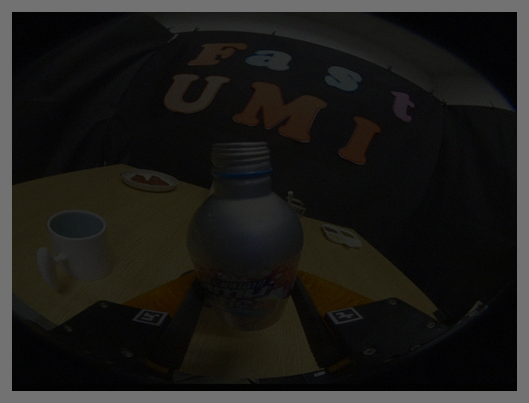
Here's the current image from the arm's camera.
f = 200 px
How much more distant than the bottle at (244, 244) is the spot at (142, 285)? 5.0 in
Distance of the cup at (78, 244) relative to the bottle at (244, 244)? 7.5 in
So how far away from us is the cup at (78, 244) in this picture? 5.2 in
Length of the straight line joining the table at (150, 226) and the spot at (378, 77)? 47.5 in
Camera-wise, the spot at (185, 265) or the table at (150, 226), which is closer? The spot at (185, 265)
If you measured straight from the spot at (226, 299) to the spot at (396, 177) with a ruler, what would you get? 40.1 in
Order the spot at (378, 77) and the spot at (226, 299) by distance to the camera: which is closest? The spot at (226, 299)
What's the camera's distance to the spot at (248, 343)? 7.1 in
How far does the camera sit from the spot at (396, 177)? 32.6 in
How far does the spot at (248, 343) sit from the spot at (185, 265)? 7.5 in
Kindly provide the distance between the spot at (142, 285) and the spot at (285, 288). 8.7 in
